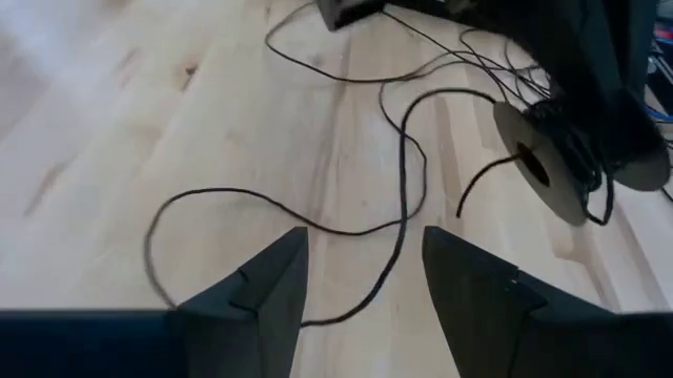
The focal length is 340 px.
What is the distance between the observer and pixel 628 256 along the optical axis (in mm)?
274

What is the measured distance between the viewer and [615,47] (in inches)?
4.85

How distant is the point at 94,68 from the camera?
0.883 feet

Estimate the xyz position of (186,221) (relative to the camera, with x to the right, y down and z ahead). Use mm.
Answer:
(-94, 21, 215)

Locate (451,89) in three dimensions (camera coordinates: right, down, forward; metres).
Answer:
(0.121, -0.102, 0.352)

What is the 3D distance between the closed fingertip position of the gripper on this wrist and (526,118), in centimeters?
9.4

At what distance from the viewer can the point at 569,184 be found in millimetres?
137

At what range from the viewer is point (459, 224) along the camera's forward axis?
0.258 m

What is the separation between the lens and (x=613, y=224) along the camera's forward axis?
29.1 centimetres

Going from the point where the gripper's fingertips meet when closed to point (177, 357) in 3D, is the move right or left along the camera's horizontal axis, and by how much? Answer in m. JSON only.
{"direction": "left", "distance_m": 0.027}

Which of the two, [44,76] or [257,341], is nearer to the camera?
[257,341]

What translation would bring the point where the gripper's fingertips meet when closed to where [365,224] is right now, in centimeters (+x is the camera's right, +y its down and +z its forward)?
(1.1, 0.7, 13.2)

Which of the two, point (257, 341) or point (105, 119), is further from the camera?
point (105, 119)

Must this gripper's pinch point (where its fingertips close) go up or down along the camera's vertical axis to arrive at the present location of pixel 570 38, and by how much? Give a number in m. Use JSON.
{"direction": "up", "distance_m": 0.073}

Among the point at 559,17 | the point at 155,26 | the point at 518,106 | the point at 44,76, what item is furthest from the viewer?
the point at 518,106

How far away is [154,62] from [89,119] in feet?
0.249

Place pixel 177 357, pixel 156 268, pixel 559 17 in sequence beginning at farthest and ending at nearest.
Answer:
pixel 156 268 > pixel 559 17 > pixel 177 357

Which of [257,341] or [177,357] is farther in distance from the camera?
[257,341]

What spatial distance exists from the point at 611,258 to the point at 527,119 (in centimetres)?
20.5

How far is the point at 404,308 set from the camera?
21.2cm

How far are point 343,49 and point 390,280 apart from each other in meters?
0.244

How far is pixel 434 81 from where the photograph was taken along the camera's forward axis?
0.354 m

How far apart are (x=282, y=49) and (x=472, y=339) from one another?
31.8 cm

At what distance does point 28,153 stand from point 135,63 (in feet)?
0.354

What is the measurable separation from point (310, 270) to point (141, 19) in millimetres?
285

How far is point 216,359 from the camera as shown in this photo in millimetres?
41

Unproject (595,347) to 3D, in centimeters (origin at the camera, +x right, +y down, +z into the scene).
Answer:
(3.4, 2.1, 4.4)
